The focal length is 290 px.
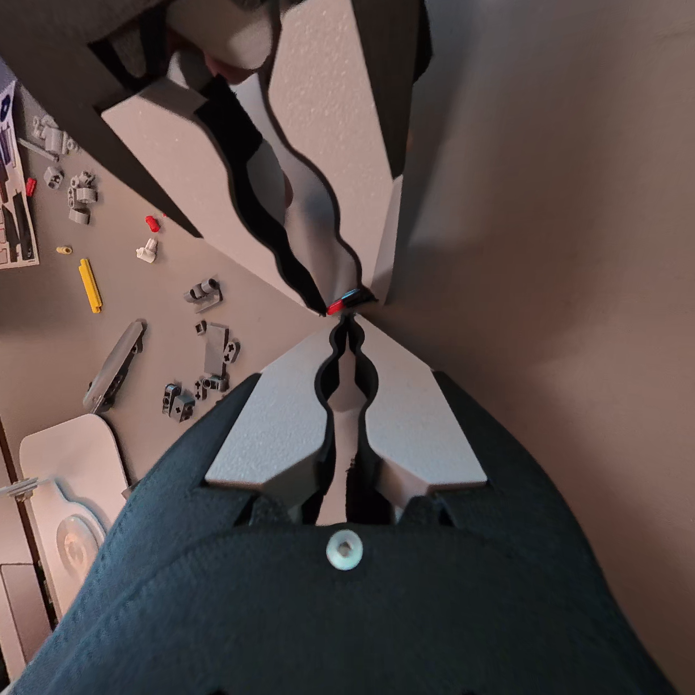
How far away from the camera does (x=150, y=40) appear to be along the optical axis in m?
0.067

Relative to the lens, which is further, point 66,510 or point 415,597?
point 66,510

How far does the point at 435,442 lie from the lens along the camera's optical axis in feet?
0.237

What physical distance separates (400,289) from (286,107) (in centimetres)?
8.8

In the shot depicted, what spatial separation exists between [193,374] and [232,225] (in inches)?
5.40

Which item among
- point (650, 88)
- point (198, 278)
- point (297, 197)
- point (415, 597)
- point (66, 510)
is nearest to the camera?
point (415, 597)

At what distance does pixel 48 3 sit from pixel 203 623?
0.116 metres

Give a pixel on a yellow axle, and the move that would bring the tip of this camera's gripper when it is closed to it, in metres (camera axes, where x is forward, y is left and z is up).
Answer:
(90, 286), offset (0.078, 0.203, 0.033)

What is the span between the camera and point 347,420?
6.36 inches

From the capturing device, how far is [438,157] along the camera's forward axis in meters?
0.132

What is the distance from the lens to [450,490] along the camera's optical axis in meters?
0.063

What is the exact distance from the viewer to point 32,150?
0.242m

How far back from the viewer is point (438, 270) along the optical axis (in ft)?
0.448

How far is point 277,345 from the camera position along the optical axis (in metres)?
0.175

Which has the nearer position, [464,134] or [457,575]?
[457,575]

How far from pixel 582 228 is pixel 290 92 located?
0.381ft

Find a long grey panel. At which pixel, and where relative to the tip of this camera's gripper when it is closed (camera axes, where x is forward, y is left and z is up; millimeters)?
[113,365], offset (69, 178, -29)

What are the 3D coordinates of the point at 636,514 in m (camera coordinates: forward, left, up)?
(0.117, -0.116, -0.067)

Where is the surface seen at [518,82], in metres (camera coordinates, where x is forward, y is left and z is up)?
(0.118, -0.069, 0.107)
